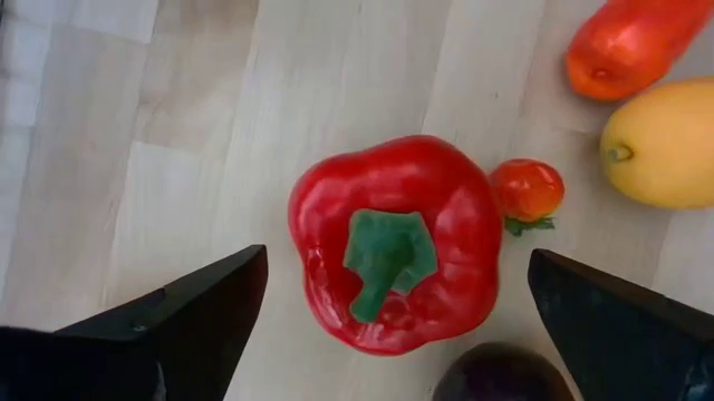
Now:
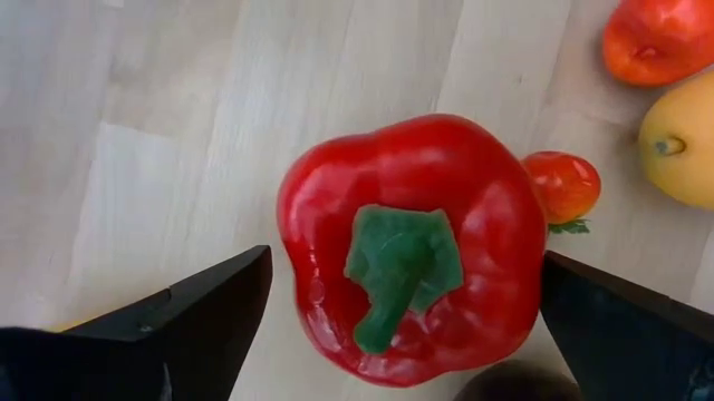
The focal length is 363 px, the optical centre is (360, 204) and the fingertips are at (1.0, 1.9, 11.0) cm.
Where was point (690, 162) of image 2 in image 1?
[638, 166]
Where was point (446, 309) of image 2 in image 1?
[425, 290]
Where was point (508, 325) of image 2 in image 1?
[473, 302]
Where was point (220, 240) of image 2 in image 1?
[238, 239]
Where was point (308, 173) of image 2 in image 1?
[313, 184]
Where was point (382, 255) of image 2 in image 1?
[372, 248]
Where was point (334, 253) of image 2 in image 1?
[334, 248]
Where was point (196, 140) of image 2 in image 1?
[216, 154]
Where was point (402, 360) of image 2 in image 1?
[391, 333]
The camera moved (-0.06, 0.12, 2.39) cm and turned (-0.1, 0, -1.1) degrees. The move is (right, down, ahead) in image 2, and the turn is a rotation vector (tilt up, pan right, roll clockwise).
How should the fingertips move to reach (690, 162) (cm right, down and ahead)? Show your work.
Match in image 1: (638, 166)
Lens distortion: small
With the camera's turn undone = (638, 166) rotated by (0.1, 0, 1.1) degrees = (639, 171)
Parallax in x = 639 − 690 = -51 px
Pixels from centre = 639 − 360 = 279 px
Depth = (focal length × move right − pixels from centre × move ahead) / parallax = (363 × (-0.06) − 279 × 2.39) / (-51) = (-21.78 − 666.81) / (-51) = -688.59 / (-51) = 13.5 cm
Right of the camera ≈ 12.5 cm
Down from the camera ≈ -1.6 cm
From the fingertips = (right, down, depth) − fingertips = (12.5, -1.6, 13.5) − (1.0, 1.9, 11.0) = (11.5, -3.5, 2.5) cm
Would the fingertips close on that exact spot? no
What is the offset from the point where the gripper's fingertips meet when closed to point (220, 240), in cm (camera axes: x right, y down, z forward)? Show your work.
Match in image 1: (238, 239)
Lens distortion: small
With the camera's turn undone = (238, 239) rotated by (0.1, 0, 1.1) degrees = (237, 236)
Parallax in x = 237 − 220 = 17 px
Pixels from centre = 237 − 360 = -123 px
Depth = (focal length × move right − pixels from centre × move ahead) / parallax = (363 × (-0.06) − (-123) × 2.39) / 17 = (-21.78 − (-293.97)) / 17 = 272.19 / 17 = 16.0 cm
Right of the camera = (x − centre x) × depth / focal length = (220 − 360) × 16.0 / 363 = -6.2 cm
Down from the camera = (y − centre y) × depth / focal length = (240 − 204) × 16.0 / 363 = 1.6 cm
From the fingertips = (right, down, depth) − fingertips = (-6.2, 1.6, 16.0) − (1.0, 1.9, 11.0) = (-7.2, -0.3, 5.0) cm
Would the fingertips close on that exact spot? no
